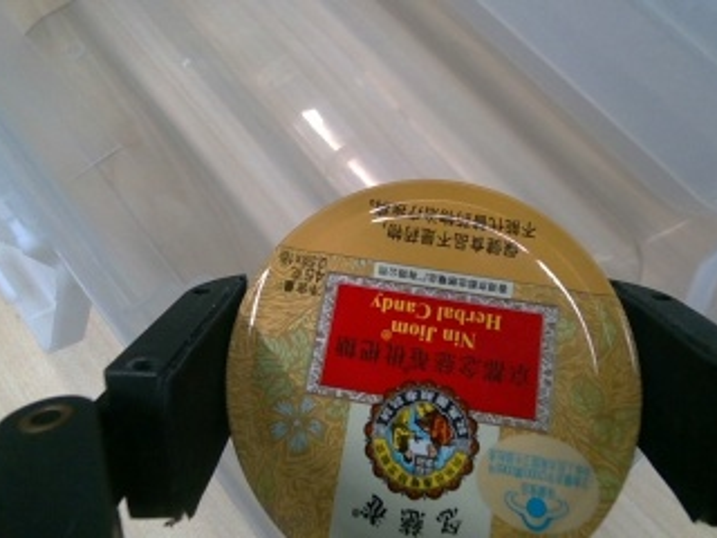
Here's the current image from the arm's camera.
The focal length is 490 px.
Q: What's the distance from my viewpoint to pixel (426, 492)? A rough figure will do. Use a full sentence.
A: Along the camera's viewing axis, pixel (426, 492) is 0.07m out.
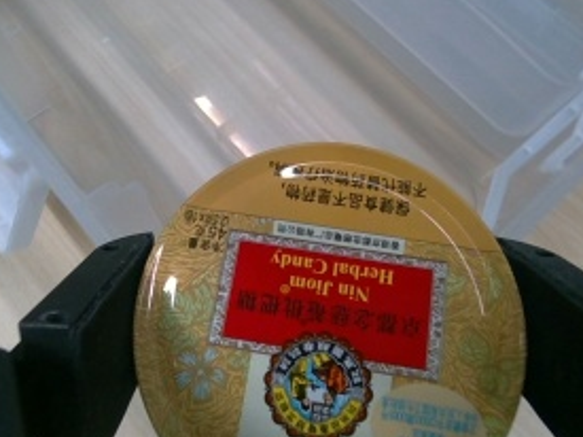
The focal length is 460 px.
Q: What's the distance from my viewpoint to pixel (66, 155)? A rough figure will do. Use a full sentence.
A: Along the camera's viewing axis, pixel (66, 155) is 0.26m out.
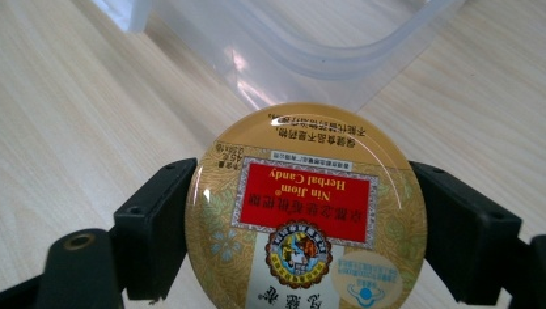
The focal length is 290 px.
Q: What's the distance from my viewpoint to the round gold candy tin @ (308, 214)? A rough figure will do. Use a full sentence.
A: Along the camera's viewing axis, the round gold candy tin @ (308, 214) is 0.07m out.
